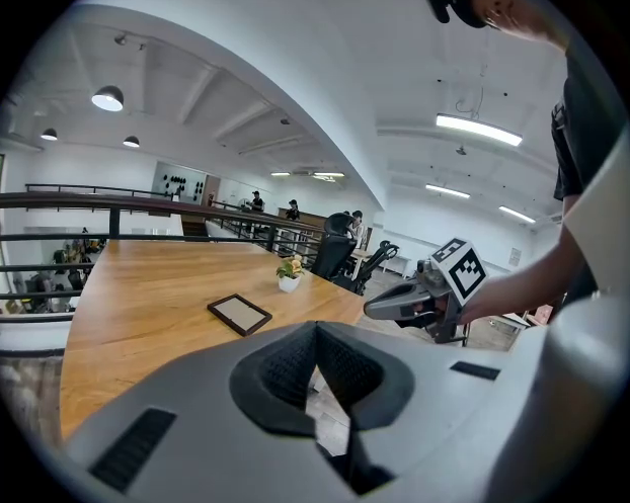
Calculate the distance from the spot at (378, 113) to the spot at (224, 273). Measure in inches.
137.7 in.
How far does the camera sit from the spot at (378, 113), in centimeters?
216.3 cm.
